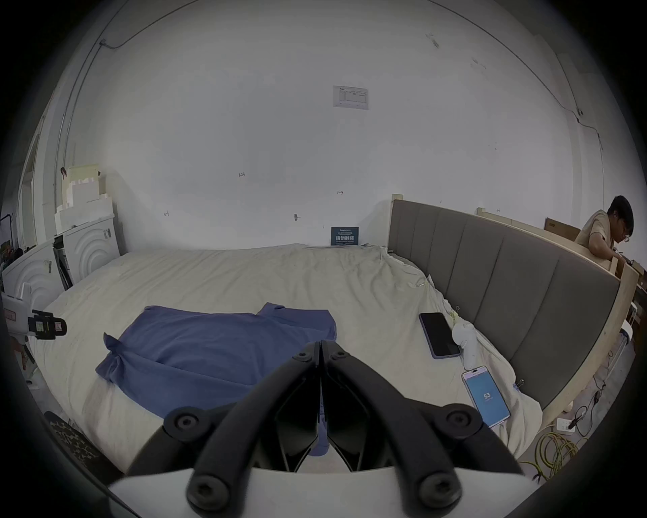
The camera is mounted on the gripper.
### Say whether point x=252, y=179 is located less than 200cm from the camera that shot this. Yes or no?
Yes.

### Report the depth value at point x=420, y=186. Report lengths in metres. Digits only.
1.144

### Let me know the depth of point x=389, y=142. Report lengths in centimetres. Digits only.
103.5

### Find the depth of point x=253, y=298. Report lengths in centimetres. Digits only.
60.8

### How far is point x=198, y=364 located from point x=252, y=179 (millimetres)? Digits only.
1051

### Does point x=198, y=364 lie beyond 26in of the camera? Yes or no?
No.

